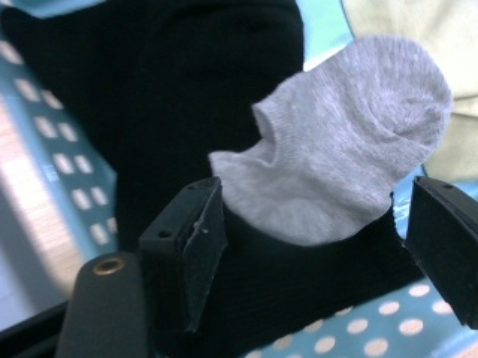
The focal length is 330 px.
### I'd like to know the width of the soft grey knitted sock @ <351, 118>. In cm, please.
7.7

